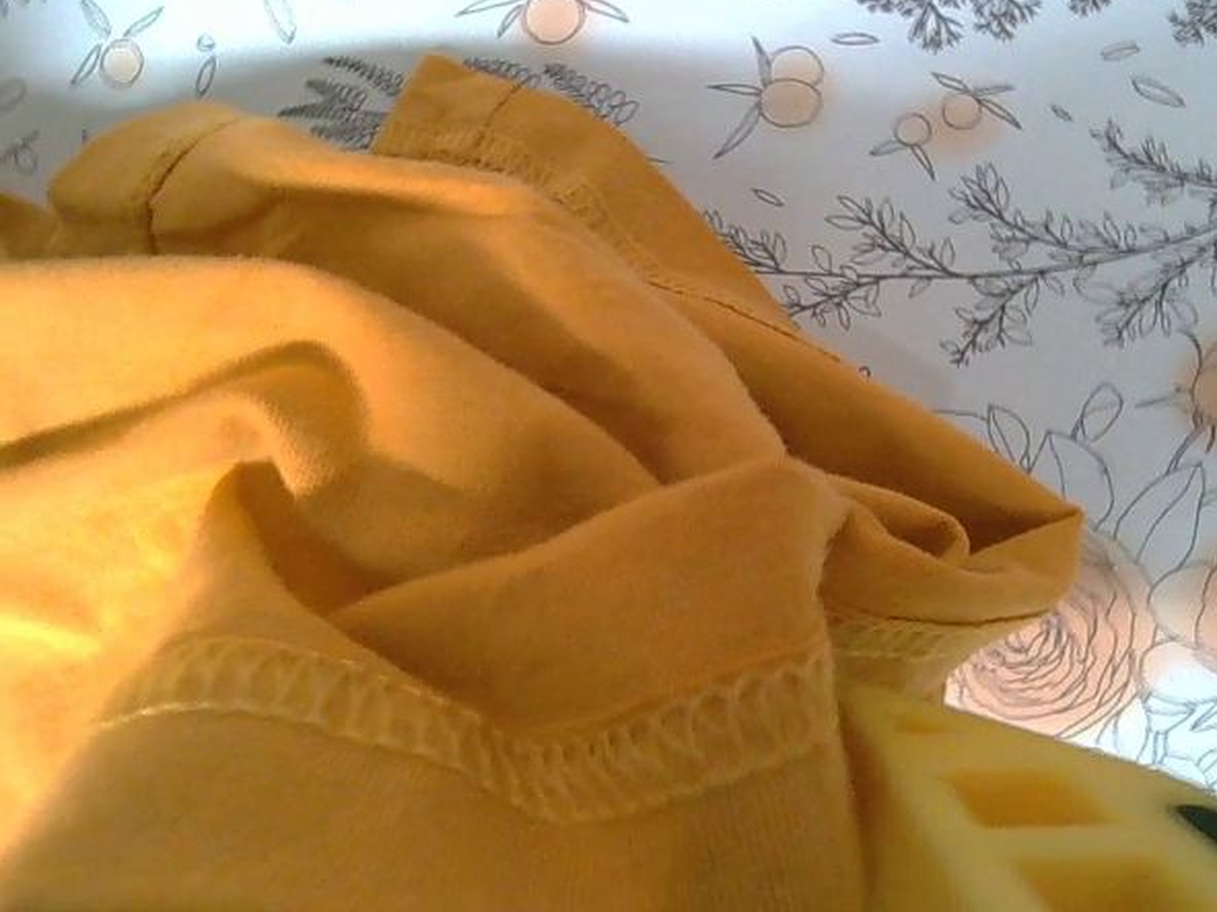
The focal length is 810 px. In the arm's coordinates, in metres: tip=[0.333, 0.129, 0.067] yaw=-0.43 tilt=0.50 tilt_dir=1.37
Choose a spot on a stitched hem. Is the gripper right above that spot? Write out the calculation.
Stitched hem: pixel (756, 721)
Spot straight below the gripper: (675, 723)
Gap right in the picture ≈ 0.009 m
Gap up in the picture ≈ 0.009 m
Picture right, in the arm's axes = (cos(yaw), sin(yaw)) = (cos(-0.43), sin(-0.43)) = (0.909, -0.417)
Picture up, in the arm's axes = (-sin(yaw), cos(yaw)) = (0.417, 0.909)
Move = gap right × picture right + gap up × picture up = 0.009 × (0.909, -0.417) + 0.009 × (0.417, 0.909) = (0.012, 0.004) m
Goal = tip + move = (0.333, 0.129) + (0.012, 0.004) = (0.345, 0.133) m
Length of the move = √(0.012² + 0.004²) = 0.013 m
Lined up (within 0.02 m)? 0.013 < 0.02, so yes
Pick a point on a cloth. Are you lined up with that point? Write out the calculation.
Cloth: pixel (460, 546)
Spot straight below the gripper: (675, 723)
Gap right in the picture ≈ -0.022 m
Gap up in the picture ≈ 0.022 m
Picture right, in the arm's axes = (cos(yaw), sin(yaw)) = (cos(-0.43), sin(-0.43)) = (0.909, -0.417)
Picture up, in the arm's axes = (-sin(yaw), cos(yaw)) = (0.417, 0.909)
Move = gap right × picture right + gap up × picture up = -0.022 × (0.909, -0.417) + 0.022 × (0.417, 0.909) = (-0.011, 0.029) m
Goal = tip + move = (0.333, 0.129) + (-0.011, 0.029) = (0.322, 0.158) m
Length of the move = √((-0.011)² + 0.029²) = 0.031 m
Lined up (within 0.02 m)? 0.031 ≥ 0.02, so no
